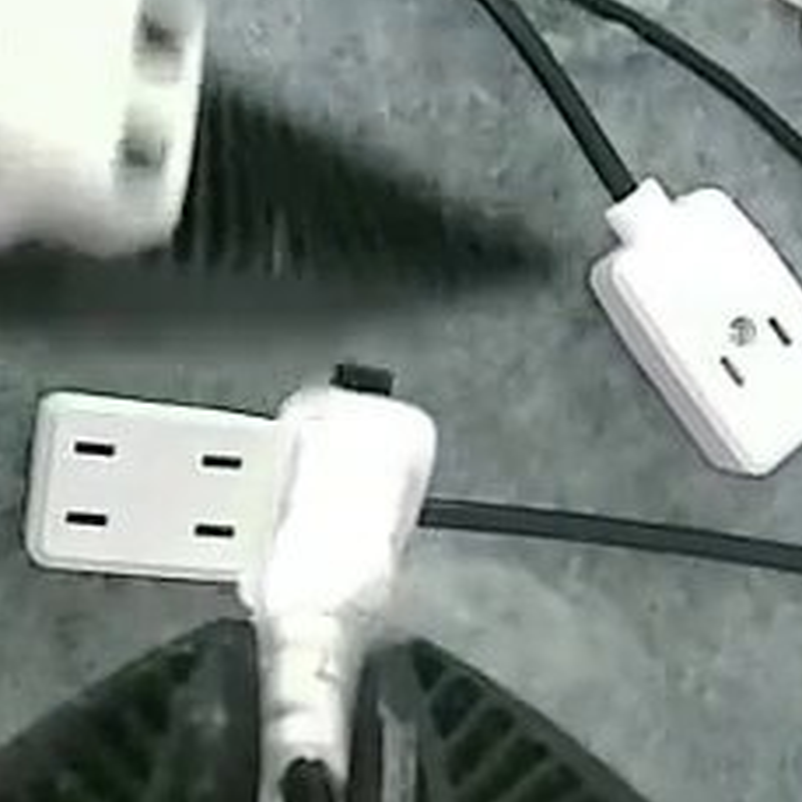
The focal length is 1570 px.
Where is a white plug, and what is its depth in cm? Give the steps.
Position in the image: (709, 306)
Edges: (645, 373), (785, 269)
Apparent size = sqrt((785 - 645)^2 + (373 - 269)^2) = 174 px
Actual size ≈ 3.2 cm
Distance = focal length * actual size / apparent size = 1570 * 3.2 / 174 = 28.9 cm
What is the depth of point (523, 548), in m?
0.307
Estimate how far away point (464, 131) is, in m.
0.301
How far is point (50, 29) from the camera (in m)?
0.102
